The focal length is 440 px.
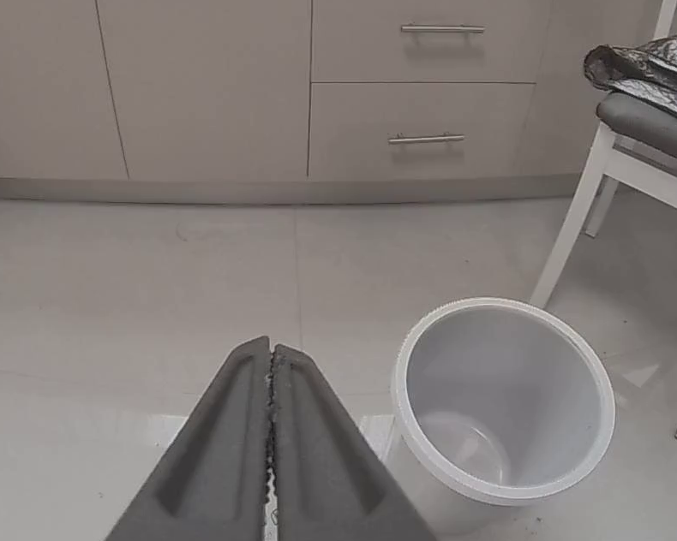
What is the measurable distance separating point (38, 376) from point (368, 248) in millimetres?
659

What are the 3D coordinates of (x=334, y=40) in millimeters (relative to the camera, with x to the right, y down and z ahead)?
(2, -383, 682)

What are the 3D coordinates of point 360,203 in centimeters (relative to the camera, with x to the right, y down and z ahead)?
(5.2, -15.3, 103.5)

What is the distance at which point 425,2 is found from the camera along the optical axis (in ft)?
2.137

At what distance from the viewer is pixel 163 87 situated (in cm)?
70.5

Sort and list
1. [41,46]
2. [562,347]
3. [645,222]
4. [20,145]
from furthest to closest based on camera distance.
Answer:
[645,222]
[20,145]
[41,46]
[562,347]

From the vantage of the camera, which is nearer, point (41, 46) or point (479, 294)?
point (41, 46)

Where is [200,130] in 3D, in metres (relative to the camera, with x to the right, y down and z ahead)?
(-0.261, -0.257, 0.782)

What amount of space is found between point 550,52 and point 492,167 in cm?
27.1

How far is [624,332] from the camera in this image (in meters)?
0.820

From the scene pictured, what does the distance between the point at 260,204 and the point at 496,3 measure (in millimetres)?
651

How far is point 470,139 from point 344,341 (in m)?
0.466

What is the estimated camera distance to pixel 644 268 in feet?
3.072

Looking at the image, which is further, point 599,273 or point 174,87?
point 599,273

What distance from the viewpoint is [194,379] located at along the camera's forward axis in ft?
2.311

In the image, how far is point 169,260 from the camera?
0.867 m

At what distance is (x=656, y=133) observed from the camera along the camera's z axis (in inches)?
18.19

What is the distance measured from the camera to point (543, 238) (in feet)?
3.265

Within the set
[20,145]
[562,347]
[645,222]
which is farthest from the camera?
[645,222]

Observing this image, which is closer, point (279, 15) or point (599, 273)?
point (279, 15)

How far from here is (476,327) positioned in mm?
555

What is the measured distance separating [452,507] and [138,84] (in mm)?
785

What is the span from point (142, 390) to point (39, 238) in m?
0.462
